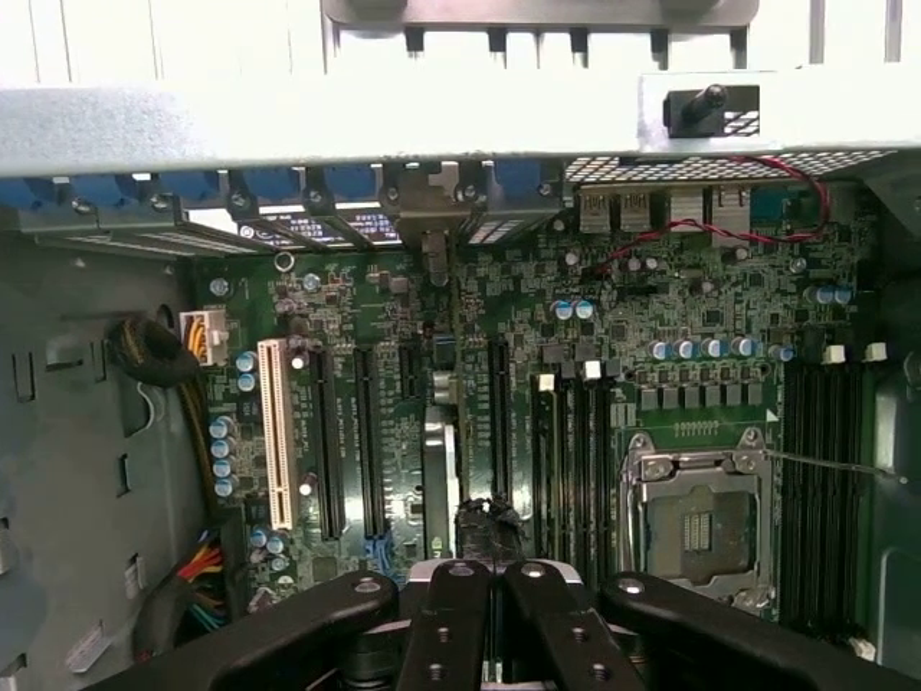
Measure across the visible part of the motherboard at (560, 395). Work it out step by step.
Physical size ≈ 27.5 cm
Edge pixels: (207, 388), (786, 401)
Size in pixels = √((786 − 207)² + (401 − 388)²) = 579 px
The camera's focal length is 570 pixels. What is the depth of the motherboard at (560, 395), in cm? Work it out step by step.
Distance from the camera = focal length × physical size ÷ size in pixels = 570 × 27.5 ÷ 579 = 27.1 cm
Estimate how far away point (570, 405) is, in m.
0.266
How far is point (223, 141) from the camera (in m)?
0.108
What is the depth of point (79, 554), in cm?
17.8
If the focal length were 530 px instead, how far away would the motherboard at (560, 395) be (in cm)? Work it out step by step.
Distance from the camera = focal length × physical size ÷ size in pixels = 530 × 27.5 ÷ 579 = 25.2 cm
